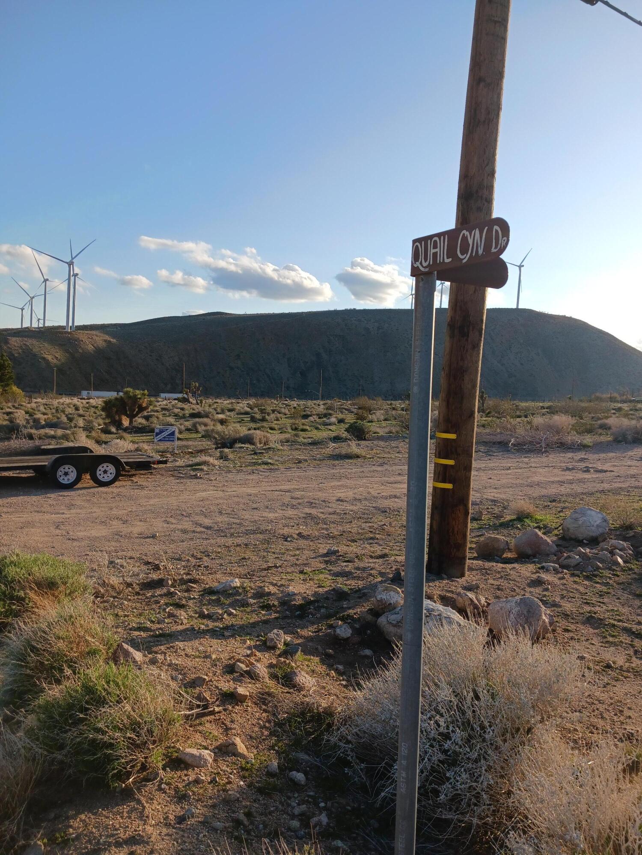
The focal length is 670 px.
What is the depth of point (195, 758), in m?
2.651
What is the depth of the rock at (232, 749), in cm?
275.2
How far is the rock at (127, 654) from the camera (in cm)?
367.7
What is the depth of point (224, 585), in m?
4.905
